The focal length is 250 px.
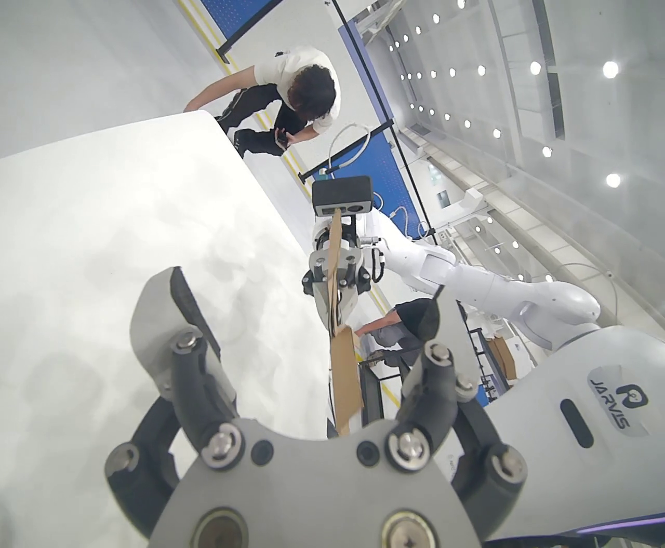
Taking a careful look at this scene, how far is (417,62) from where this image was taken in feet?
17.24

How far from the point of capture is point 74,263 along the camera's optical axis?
21.7 centimetres

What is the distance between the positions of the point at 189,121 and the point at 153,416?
0.55 meters

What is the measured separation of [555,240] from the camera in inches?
159.39

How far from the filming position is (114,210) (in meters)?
0.27

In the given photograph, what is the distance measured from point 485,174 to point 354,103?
4.13 meters

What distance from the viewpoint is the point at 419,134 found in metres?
5.92

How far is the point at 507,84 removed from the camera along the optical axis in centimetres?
364.1

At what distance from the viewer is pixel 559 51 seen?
2.65 metres

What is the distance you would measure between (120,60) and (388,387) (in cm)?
334.9

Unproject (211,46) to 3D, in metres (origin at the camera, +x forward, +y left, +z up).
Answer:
(2.243, 1.027, 2.229)

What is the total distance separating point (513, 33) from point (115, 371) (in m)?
5.42

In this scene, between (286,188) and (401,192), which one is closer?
(286,188)

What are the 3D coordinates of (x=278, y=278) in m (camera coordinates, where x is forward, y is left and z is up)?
(0.547, 0.087, -0.001)

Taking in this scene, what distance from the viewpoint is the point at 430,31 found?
14.758 feet

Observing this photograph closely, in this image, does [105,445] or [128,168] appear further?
[128,168]

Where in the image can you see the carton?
[343,372]

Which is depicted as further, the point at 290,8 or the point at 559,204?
the point at 559,204
